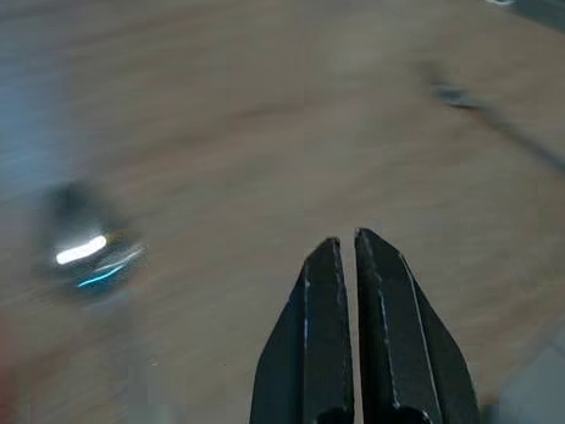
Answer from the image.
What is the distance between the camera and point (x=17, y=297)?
23.3 cm

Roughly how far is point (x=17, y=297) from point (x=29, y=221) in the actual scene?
4.7 cm

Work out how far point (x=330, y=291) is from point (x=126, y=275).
17.8 cm

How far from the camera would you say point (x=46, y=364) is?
21.2 cm

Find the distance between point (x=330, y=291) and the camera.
8.8 cm

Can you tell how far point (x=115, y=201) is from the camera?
28.1 cm

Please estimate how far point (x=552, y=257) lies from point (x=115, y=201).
24.5 cm

